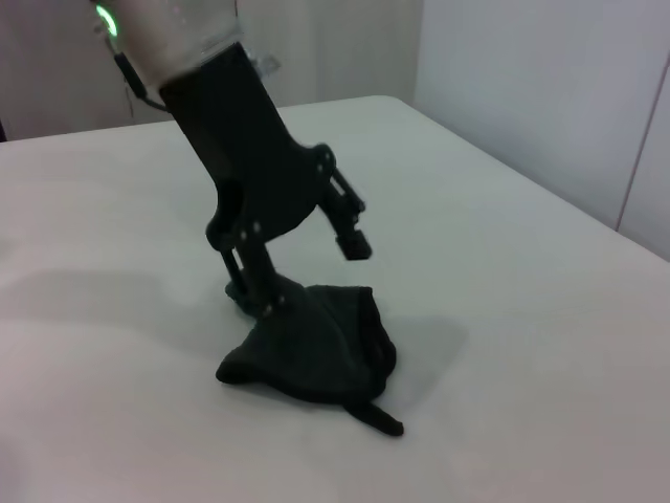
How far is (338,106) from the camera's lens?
0.844m

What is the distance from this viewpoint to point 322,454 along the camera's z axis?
13.92 inches

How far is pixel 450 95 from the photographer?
80.6 cm

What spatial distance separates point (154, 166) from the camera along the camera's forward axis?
26.30 inches

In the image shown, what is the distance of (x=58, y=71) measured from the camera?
1.857 meters

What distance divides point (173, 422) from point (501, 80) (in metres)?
0.531

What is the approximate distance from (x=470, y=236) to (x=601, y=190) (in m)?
0.152

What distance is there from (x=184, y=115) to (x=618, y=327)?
0.338m

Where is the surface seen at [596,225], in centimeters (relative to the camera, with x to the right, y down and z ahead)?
(23.6, -2.6, 59.2)

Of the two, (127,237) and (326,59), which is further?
(326,59)

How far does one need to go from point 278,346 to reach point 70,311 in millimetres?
164

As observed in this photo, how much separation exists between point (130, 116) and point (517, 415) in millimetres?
1855

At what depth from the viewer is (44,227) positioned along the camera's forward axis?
0.554m

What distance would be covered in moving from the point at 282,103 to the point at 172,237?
1.237 meters

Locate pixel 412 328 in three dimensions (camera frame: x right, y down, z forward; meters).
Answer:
(0.051, 0.053, 0.452)

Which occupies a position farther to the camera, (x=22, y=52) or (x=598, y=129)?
(x=22, y=52)

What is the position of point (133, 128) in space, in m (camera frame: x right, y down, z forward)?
(-0.245, -0.148, 0.752)

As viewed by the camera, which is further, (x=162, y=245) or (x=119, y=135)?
(x=119, y=135)

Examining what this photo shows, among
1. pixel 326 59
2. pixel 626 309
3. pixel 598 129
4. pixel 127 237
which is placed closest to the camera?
pixel 626 309

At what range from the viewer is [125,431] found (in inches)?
14.35

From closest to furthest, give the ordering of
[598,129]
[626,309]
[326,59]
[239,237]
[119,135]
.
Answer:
1. [239,237]
2. [626,309]
3. [598,129]
4. [119,135]
5. [326,59]

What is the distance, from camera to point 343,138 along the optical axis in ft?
2.467

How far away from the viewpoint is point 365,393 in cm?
38.7
